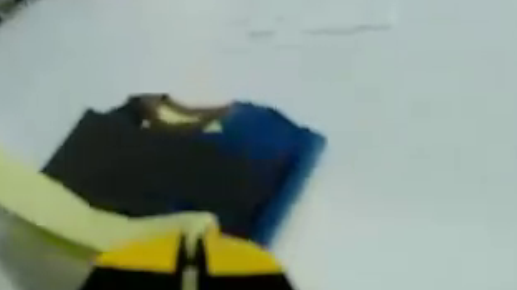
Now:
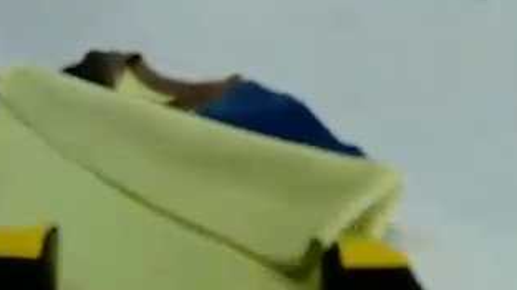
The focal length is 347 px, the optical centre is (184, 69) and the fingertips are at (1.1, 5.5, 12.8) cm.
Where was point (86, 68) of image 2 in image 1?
[130, 109]
